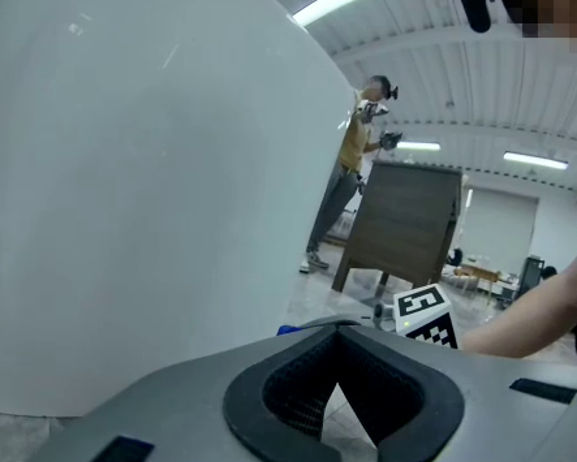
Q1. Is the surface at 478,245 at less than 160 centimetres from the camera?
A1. No.

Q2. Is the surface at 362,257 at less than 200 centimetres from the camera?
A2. Yes.

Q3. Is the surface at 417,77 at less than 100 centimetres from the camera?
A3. No.

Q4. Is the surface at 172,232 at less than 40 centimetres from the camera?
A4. Yes.

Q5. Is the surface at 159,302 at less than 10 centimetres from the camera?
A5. No.

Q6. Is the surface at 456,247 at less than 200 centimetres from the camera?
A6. No.

